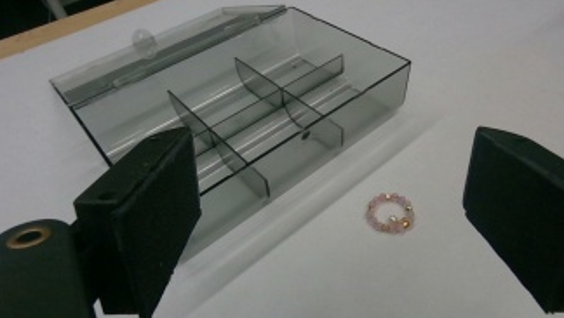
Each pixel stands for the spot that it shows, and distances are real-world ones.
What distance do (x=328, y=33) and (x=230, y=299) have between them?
204 millimetres

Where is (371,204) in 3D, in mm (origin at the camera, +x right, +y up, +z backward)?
(53, -27, -220)

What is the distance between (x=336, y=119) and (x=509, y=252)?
14.3 centimetres

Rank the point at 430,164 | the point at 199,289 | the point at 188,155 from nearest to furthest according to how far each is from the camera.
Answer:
the point at 188,155
the point at 199,289
the point at 430,164

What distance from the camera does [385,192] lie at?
227 mm

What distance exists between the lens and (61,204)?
0.253m

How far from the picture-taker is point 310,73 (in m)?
0.279

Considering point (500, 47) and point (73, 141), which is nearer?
point (73, 141)

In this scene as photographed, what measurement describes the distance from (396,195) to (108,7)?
447 mm

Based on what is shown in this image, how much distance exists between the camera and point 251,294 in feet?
0.633

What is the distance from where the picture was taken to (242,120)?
0.861 feet

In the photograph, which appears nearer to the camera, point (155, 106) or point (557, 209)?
point (557, 209)

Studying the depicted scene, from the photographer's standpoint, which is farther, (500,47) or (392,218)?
(500,47)

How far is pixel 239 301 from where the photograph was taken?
191 millimetres

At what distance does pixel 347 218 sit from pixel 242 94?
142 millimetres

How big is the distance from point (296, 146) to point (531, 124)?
171 mm

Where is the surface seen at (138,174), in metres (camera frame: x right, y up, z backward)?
(-0.030, -0.003, -0.082)

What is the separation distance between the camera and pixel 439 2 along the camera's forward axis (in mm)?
390

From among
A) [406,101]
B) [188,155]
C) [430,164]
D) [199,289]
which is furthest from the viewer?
[406,101]

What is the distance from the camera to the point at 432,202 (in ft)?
0.714

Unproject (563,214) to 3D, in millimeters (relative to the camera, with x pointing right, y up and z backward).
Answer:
(56, -11, -71)

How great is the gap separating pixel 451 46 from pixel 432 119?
0.343 ft

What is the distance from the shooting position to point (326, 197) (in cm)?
23.0
